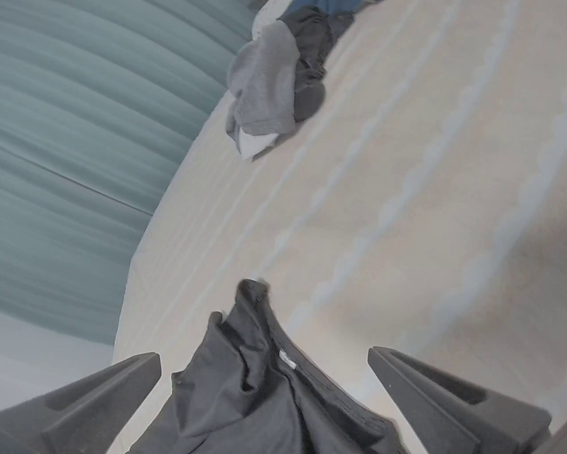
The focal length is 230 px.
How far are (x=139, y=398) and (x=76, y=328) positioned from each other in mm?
2597

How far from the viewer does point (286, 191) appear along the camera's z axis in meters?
0.28

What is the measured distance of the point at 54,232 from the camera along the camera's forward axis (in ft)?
3.85

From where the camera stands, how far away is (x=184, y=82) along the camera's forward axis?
46.37 inches

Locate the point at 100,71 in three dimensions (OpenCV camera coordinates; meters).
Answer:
(-1.020, -0.928, 0.925)

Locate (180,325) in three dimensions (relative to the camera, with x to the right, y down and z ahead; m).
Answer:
(-0.179, 0.172, 0.354)

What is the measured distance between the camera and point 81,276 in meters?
1.40

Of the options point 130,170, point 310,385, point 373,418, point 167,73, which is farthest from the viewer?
point 130,170

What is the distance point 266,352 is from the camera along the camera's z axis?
179 millimetres

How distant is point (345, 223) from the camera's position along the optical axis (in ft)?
0.63

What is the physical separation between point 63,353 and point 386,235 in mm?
2731

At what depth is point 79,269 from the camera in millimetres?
1371

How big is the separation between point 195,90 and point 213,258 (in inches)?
51.84

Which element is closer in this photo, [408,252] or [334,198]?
[408,252]

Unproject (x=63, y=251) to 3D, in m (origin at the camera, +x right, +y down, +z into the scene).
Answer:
(-1.646, 0.159, 1.254)

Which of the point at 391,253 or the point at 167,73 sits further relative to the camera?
the point at 167,73

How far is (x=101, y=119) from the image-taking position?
1.05m

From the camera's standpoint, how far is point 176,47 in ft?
3.47

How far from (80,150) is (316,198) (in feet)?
5.25

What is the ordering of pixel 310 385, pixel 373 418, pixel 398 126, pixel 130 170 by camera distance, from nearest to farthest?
1. pixel 373 418
2. pixel 310 385
3. pixel 398 126
4. pixel 130 170

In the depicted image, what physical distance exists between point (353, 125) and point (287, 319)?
0.682 feet

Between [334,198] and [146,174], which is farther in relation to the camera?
[146,174]

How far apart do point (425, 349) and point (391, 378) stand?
5.3 cm
